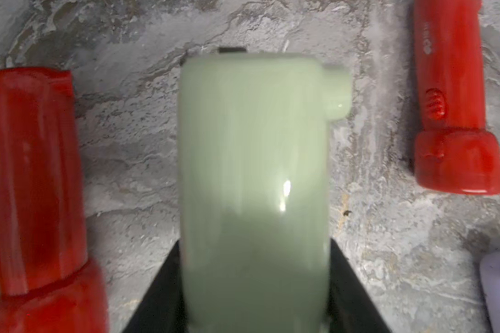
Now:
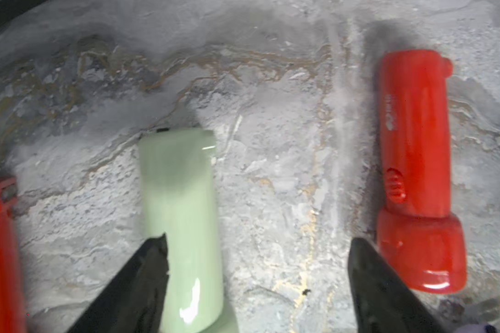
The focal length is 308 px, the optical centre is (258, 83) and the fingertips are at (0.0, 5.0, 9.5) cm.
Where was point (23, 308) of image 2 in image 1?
[82, 204]
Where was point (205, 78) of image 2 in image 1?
[256, 2]
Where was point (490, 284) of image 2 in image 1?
out of view
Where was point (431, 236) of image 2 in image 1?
[471, 145]
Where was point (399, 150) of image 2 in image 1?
[438, 70]
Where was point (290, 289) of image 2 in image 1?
[332, 209]
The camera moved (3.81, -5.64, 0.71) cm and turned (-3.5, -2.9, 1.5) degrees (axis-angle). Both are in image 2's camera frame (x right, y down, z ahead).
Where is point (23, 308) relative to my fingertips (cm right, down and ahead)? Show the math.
Same point in image 1: (82, 204)
Lens distortion: small
Corrected for the turn = (82, 204) rotated by (3.5, 2.9, -1.5) degrees = (108, 184)
Parallax in y = 184 - 308 = -124 px
Pixels from centre = 184 - 83 = 101 px
Depth = (focal length * move down - pixels from centre * move ahead) / parallax = (308 * (-5.64) - 101 * 0.71) / (-124) = (-1737.12 - 71.71) / (-124) = -1808.83 / (-124) = 14.6 cm
Right of the camera ~ -11.1 cm
Down from the camera ~ 10.0 cm
From the fingertips = (right, down, depth) - fingertips = (-11.1, 10.0, 14.6) - (0.0, 5.0, 9.5) = (-11.1, 5.0, 5.1) cm
Is that point where the fingertips would close? no
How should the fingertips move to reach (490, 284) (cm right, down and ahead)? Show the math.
Same point in image 1: out of view, so can't triangulate
Estimated depth ~ 21.0 cm
Right of the camera ~ 15.9 cm
Down from the camera ~ 12.9 cm
From the fingertips = (right, down, depth) - fingertips = (15.9, 12.9, 21.0) - (0.0, 5.0, 9.5) = (15.9, 7.9, 11.5) cm
Is that point where the fingertips would close? no
